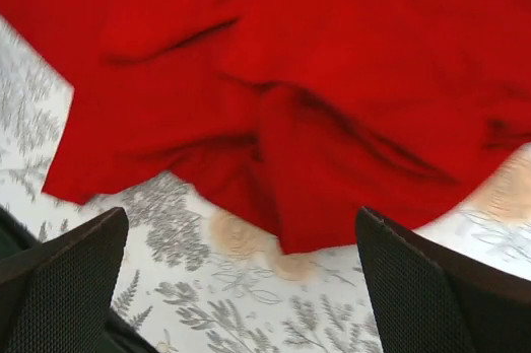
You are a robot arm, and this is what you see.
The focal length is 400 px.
The red t-shirt @ (305, 60) is located 11.2 cm from the end effector's fingertips.
